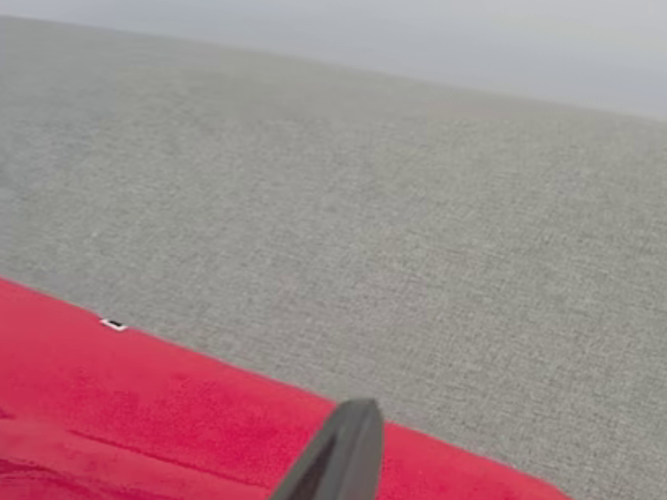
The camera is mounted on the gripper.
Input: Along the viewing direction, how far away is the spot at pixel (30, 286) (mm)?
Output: 396 millimetres
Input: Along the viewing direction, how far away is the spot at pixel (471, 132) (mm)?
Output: 430 millimetres
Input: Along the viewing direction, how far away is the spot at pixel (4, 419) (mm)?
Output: 318 millimetres
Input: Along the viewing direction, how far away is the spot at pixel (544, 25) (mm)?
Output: 609 millimetres
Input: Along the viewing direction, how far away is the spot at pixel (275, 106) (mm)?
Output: 482 millimetres
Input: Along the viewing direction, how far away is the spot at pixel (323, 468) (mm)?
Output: 94 millimetres
